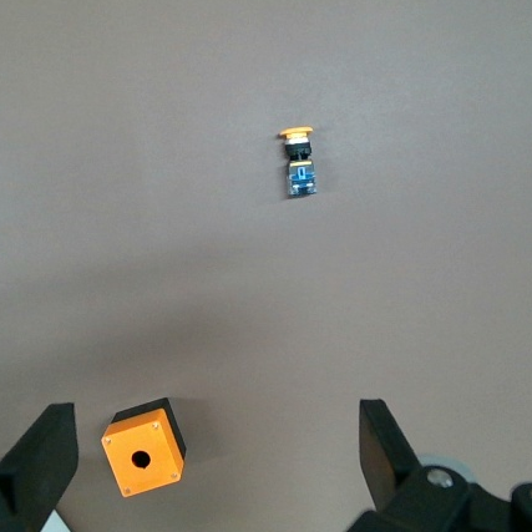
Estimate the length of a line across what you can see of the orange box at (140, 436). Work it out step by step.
Real span ≈ 9.5 cm
Opposite edges: (131, 409), (157, 487)
Span in pixels = √((157 − 131)² + (487 − 409)²) = 82 px
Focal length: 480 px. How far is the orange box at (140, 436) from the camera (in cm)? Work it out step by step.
Distance from the camera = focal length × real span / span in pixels = 480 × 9.5 / 82 = 55.6 cm
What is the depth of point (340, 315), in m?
0.597
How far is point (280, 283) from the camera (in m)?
0.592
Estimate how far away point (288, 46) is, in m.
0.562
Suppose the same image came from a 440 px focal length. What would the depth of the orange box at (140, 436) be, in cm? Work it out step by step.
Distance from the camera = focal length × real span / span in pixels = 440 × 9.5 / 82 = 51.0 cm
